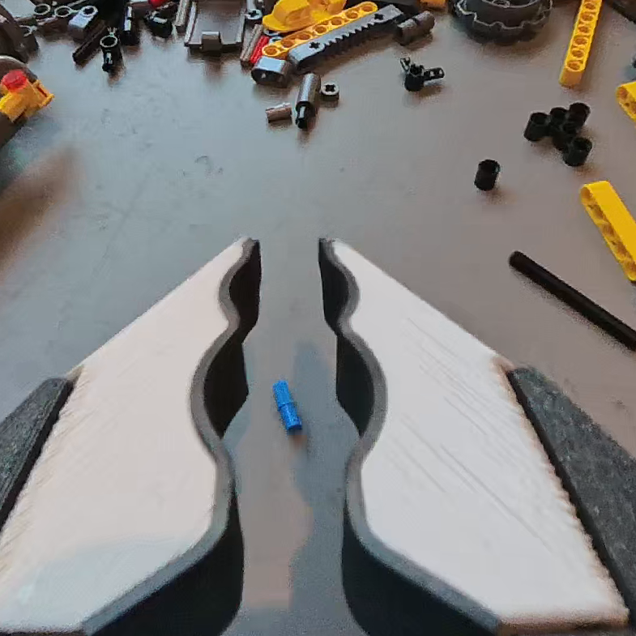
Which of the grey worktable located at 159,176 and the dropped blue pin located at 287,407 is the camera farther from? Use a full sentence.
=> Comparing how far the grey worktable located at 159,176 and the dropped blue pin located at 287,407 are from the camera, the farther is the grey worktable.
what depth is the surface at 76,121 at
In centimetres, please. Use a full sentence.
=> The surface at 76,121 is at a depth of 25.5 centimeters.
Q: distance between the dropped blue pin located at 287,407 and the grey worktable located at 159,176? In centimetres, please. Use a full sentence.
=> The straight-line distance between the dropped blue pin located at 287,407 and the grey worktable located at 159,176 is 10.7 centimeters.
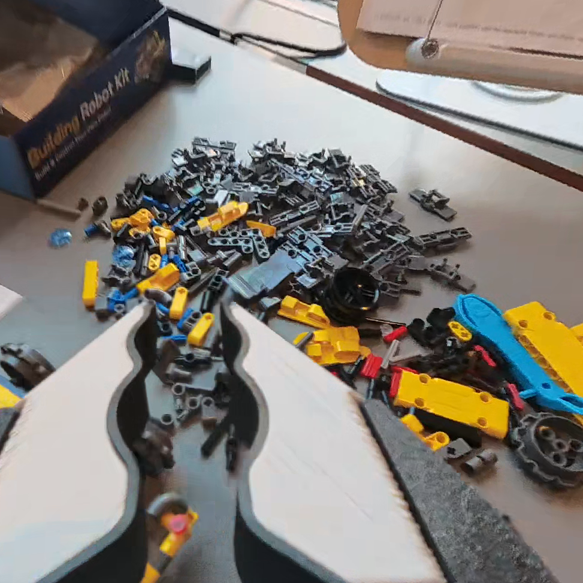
Which of the dark wheel located at 555,449 and the surface at 404,432 is the camera farther from? Use a full sentence.
=> Comparing how far the dark wheel located at 555,449 and the surface at 404,432 are from the camera, the farther is the dark wheel located at 555,449.
what depth is the surface at 110,340 at
In centimetres, please. Use a full sentence.
=> The surface at 110,340 is at a depth of 10.8 centimeters.
Q: distance between the surface at 418,81 and the dark wheel located at 555,449? In centimetres, please. Use a full sentence.
=> The straight-line distance between the surface at 418,81 and the dark wheel located at 555,449 is 39.0 centimeters.
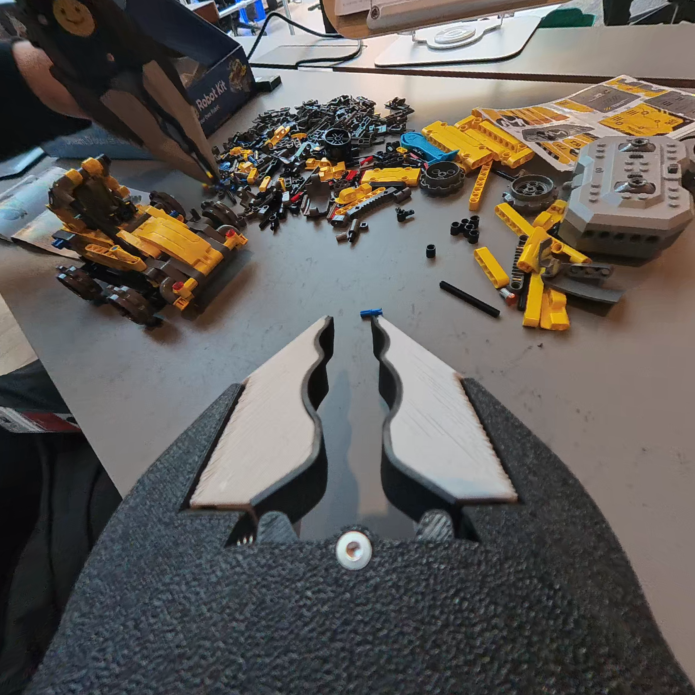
Which of the printed sheet located at 611,113 and the big grey block located at 631,197 is the camera farther from? Use a full sentence.
=> Comparing how far the printed sheet located at 611,113 and the big grey block located at 631,197 are from the camera, the farther is the printed sheet.
what depth is the black rod located at 469,298 at
In centimetres, please. Use a full sentence.
=> The black rod located at 469,298 is at a depth of 21.1 centimeters.
Q: distance between the printed sheet located at 611,113 and the dark blue box located at 222,89? In centimetres, please. Use a full sentence.
=> The straight-line distance between the printed sheet located at 611,113 and the dark blue box located at 222,89 is 51.7 centimeters.
